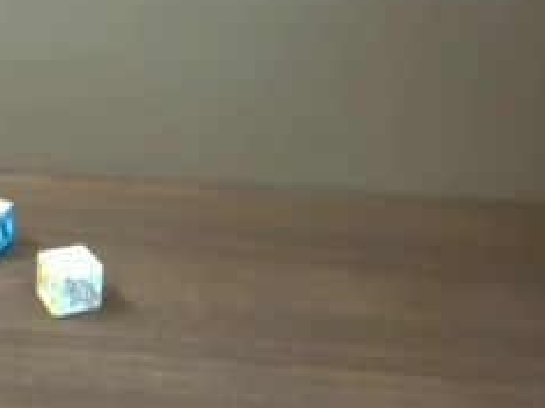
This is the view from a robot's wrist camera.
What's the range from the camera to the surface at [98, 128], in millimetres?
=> Approx. 614 millimetres
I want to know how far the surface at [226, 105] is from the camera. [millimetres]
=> Approx. 629 millimetres
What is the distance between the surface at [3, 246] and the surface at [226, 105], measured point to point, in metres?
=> Approx. 0.232 metres
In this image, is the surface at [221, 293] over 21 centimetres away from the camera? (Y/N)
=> Y
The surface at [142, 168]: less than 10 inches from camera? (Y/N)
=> N
